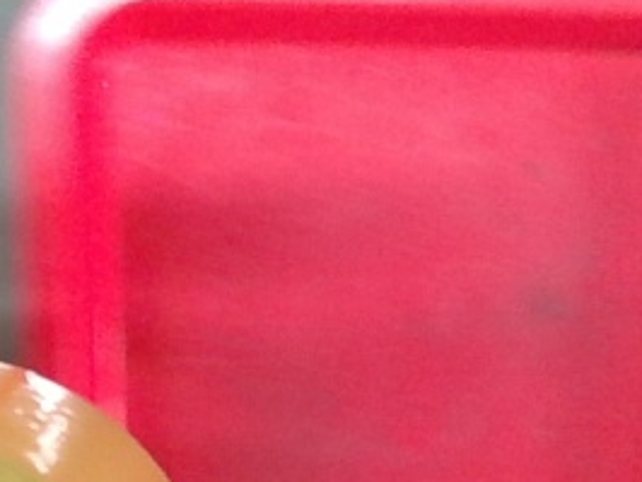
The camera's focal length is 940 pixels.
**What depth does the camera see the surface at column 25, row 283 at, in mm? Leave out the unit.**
310

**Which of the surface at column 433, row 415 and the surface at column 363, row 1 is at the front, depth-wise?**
surface at column 363, row 1

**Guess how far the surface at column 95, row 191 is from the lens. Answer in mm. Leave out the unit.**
304

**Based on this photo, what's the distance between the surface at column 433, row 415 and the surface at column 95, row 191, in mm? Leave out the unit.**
144

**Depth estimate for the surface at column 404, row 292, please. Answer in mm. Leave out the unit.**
331

